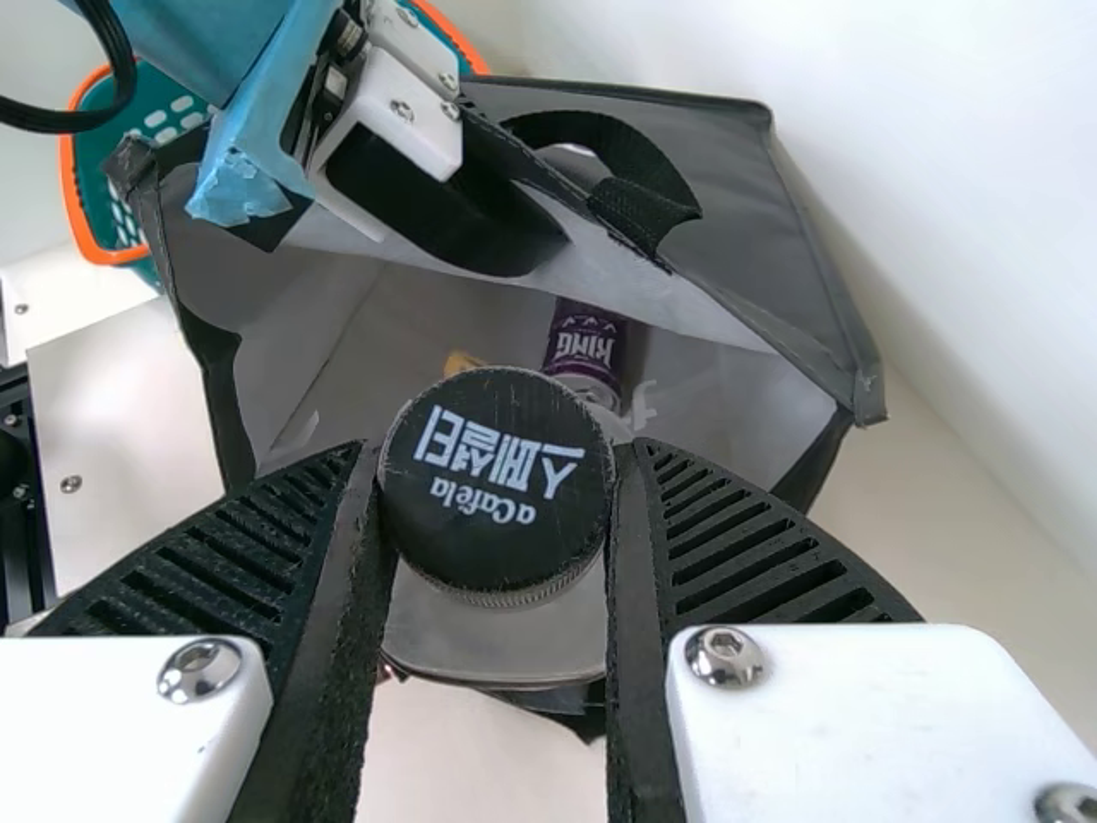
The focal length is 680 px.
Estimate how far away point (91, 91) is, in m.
0.616
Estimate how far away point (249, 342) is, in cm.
25.1
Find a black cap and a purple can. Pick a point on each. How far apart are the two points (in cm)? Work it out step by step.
Black cap: pixel (497, 458), depth ≈ 10.6 cm
Purple can: pixel (585, 359), depth ≈ 42.0 cm
Offset in the image plane ≈ 5.0 cm
Depth offset = 42.0 - 10.6 = 31.4 cm
Distance = √(offset in the image plane² + depth offset²) = √(5.0² + 31.4²) = 31.8 cm
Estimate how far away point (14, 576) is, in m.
0.464
